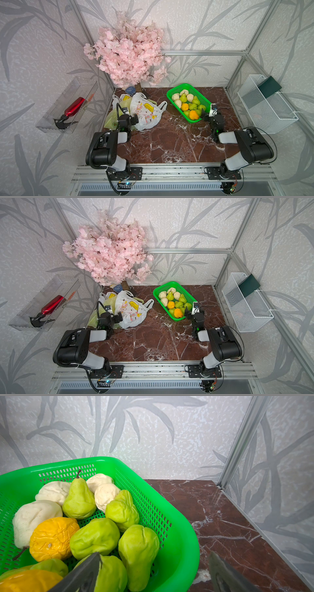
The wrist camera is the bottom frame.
[request] sideways offset the pear near 137,548 vs gripper
In cm, please.
[reply] 2.2 left
[request] The gripper needs to line up with the green basket near 183,531; what side-to-side move does that take (cm)?
[reply] 3.7 right
[request] Is the gripper going to be short of the pear near 137,548 even after moving 5cm in the direction it points?
[reply] No.
